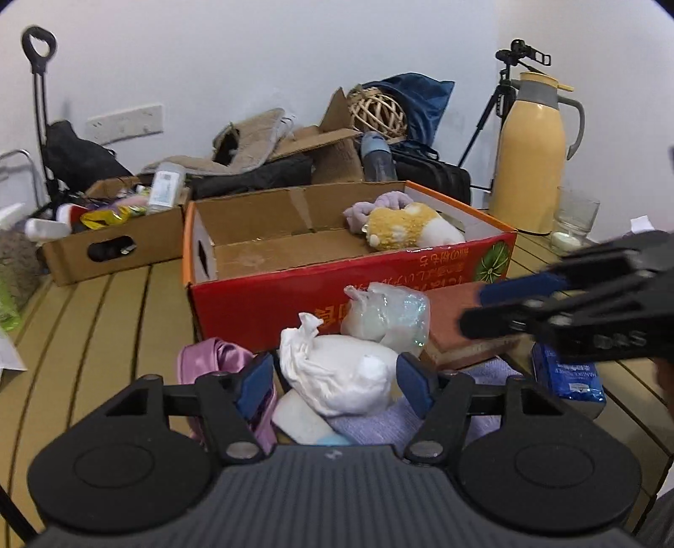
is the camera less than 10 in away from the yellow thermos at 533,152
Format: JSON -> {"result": false}
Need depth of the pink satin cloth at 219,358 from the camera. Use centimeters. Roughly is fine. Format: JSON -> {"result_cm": 15}
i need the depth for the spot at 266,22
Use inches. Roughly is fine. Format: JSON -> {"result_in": 28}
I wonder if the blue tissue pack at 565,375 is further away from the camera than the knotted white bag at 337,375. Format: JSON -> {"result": true}
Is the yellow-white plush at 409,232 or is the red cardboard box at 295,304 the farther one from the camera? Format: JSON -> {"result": "yellow-white plush"}
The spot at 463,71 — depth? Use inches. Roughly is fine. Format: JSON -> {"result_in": 41}
